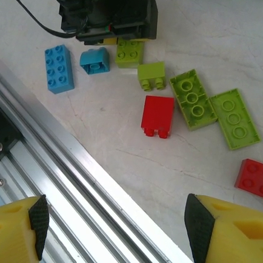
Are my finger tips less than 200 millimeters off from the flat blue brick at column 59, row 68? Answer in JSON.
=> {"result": false}
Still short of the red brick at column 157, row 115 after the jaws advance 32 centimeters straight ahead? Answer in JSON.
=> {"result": false}
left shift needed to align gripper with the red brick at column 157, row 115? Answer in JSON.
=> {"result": false}
